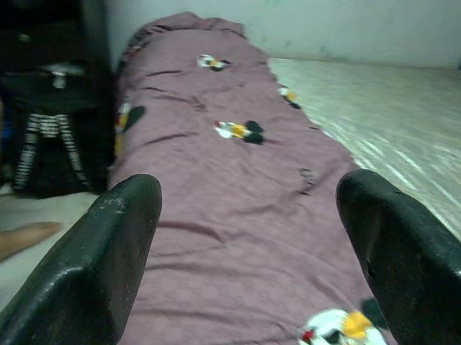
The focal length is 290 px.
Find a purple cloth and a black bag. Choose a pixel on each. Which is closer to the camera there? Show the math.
Purple cloth: pixel (252, 255), depth ≈ 39.9 cm
Black bag: pixel (60, 143), depth ≈ 89.7 cm
Comparison: 39.9 < 89.7
Closer: purple cloth
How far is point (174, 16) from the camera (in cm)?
112.5
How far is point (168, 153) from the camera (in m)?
0.593
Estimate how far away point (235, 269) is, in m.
0.382
